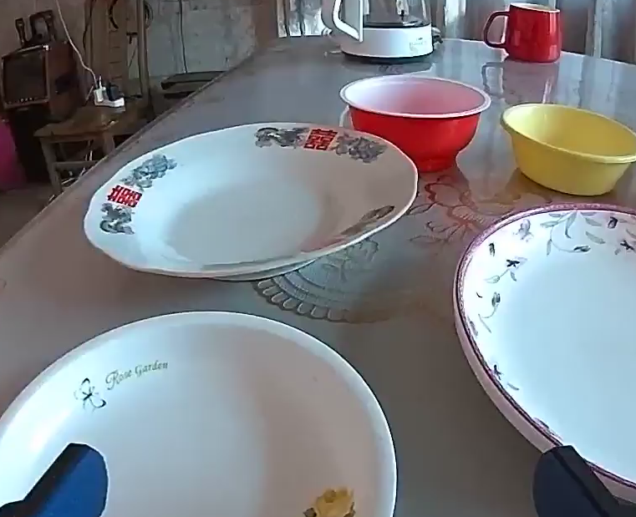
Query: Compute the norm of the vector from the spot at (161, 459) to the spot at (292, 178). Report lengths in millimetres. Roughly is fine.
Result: 219
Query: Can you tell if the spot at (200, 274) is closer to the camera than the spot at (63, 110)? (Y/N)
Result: Y.
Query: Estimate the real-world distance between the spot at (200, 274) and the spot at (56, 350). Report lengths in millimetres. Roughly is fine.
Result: 90
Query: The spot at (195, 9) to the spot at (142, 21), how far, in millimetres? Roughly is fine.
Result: 241
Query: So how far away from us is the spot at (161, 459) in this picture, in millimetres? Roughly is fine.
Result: 175
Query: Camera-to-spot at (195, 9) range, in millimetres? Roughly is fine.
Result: 1958
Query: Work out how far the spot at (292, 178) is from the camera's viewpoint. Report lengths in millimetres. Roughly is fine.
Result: 347
